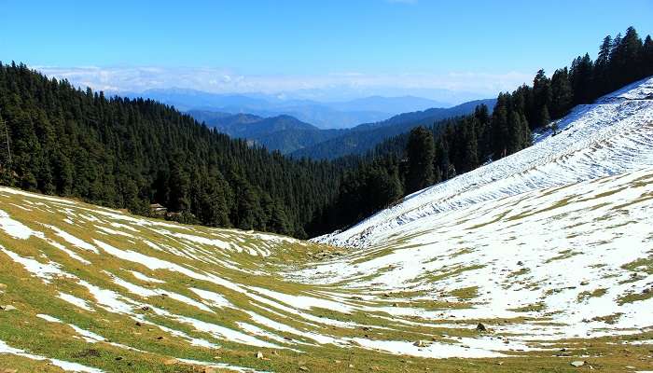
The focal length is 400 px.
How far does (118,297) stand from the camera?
79.2ft

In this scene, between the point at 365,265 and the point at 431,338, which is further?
the point at 365,265

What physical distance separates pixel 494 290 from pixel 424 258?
656 inches

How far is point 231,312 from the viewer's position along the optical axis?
27.5 m

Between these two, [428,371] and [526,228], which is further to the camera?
[526,228]

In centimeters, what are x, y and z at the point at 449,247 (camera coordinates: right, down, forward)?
(1830, 912, 5984)

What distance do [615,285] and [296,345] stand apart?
28.7 m

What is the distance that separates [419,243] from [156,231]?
140 feet

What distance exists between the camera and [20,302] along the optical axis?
18906 mm

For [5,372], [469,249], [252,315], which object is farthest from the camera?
[469,249]

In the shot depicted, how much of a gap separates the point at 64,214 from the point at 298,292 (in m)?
29.1

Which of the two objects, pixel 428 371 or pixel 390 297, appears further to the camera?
pixel 390 297

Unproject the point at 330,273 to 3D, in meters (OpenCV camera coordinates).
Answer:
(0.65, 13.46, 61.91)

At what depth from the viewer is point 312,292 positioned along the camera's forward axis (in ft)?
147

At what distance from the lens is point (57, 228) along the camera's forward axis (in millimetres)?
34719

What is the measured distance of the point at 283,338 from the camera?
23859mm

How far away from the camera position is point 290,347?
22.1 metres

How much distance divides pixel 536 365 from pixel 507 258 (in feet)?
99.4

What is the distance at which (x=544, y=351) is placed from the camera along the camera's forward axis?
2408 centimetres

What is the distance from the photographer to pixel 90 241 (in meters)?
35.4

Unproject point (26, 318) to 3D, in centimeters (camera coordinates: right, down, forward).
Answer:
(-1299, 572, 1738)

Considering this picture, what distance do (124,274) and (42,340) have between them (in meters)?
14.4

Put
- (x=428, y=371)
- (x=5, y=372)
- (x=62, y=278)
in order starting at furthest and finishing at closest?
(x=62, y=278), (x=428, y=371), (x=5, y=372)
